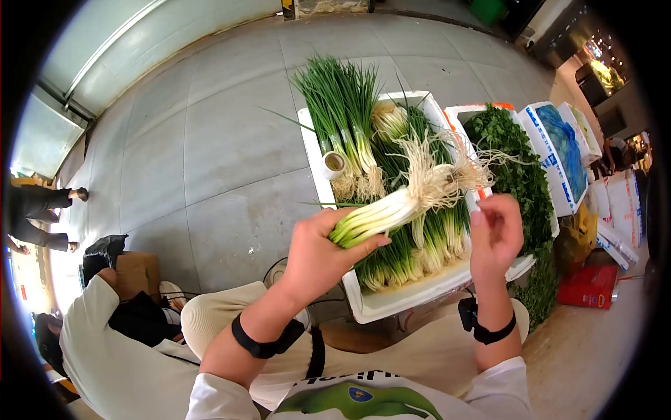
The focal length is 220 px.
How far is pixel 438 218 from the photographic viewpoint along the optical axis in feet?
1.940

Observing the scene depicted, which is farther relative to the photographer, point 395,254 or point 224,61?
point 224,61

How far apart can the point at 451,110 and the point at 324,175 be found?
47.3 centimetres

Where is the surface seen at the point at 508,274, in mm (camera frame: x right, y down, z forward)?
(541, 177, 496)

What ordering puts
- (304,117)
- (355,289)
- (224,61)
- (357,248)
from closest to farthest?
(357,248)
(355,289)
(304,117)
(224,61)

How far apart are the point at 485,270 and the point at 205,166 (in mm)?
1029

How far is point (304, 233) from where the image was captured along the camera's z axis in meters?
0.229

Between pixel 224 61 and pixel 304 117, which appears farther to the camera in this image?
pixel 224 61

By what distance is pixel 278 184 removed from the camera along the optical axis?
82.4cm

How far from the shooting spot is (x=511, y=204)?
0.170 metres

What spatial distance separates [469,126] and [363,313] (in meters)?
0.765

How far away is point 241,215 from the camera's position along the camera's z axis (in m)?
0.804

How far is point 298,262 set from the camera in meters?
0.230

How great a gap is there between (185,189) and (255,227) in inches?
16.11

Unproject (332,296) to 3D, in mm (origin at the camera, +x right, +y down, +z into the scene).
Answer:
(-13, 290, 764)

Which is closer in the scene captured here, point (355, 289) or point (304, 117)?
point (355, 289)

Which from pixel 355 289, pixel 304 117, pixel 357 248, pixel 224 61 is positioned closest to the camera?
pixel 357 248

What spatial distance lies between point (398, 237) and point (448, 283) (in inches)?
7.48

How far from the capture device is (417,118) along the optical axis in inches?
22.33

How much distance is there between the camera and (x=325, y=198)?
20.55 inches

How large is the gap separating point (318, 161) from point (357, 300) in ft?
1.158

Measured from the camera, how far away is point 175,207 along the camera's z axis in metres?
0.777

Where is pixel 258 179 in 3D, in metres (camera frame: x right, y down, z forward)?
(-0.314, -0.156, 0.829)
